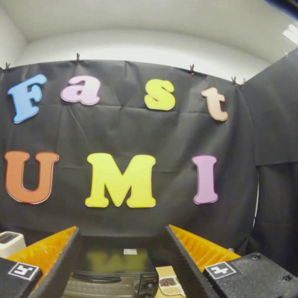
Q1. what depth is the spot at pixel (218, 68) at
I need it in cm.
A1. 124.6 cm

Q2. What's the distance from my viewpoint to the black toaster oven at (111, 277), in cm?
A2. 32.2 cm

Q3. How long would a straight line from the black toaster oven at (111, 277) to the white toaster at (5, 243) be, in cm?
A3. 50.2 cm

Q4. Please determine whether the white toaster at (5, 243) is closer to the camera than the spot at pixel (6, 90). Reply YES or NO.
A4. YES

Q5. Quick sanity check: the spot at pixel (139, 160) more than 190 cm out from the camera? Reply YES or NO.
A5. NO

